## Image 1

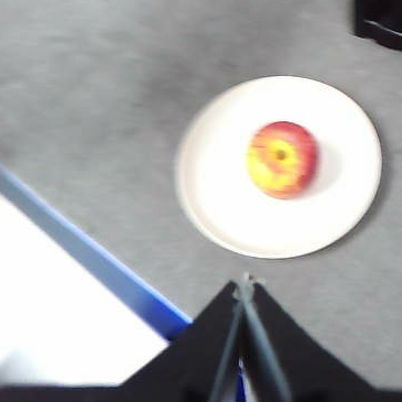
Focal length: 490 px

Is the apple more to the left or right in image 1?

Right.

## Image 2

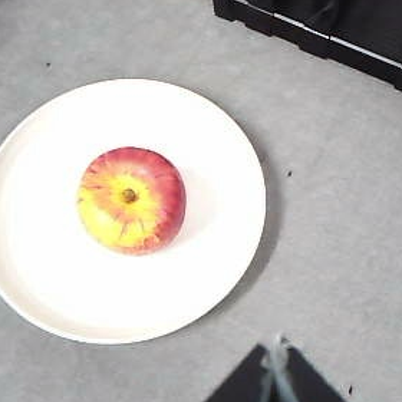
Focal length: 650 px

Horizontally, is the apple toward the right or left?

Left.

